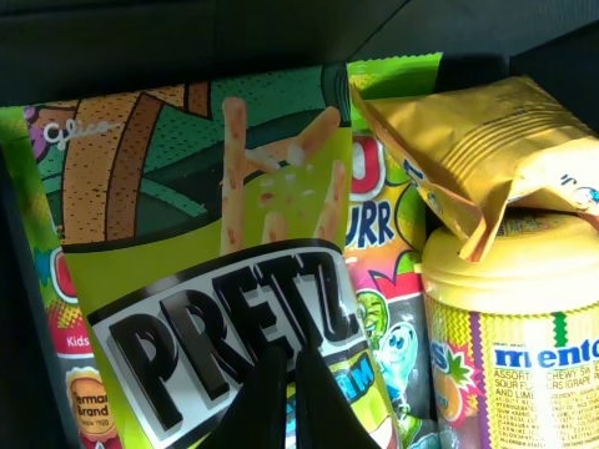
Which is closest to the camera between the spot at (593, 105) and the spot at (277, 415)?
It's the spot at (277, 415).

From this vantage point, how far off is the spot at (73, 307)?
Somewhere near 0.120 m.

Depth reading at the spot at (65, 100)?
It's about 0.105 m away.

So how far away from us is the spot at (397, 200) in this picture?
Approximately 0.141 m.

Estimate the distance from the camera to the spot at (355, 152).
Approximately 0.134 m.

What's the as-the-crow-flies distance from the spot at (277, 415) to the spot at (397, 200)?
The distance is about 0.094 m.

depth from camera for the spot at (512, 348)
Close to 0.117 m.

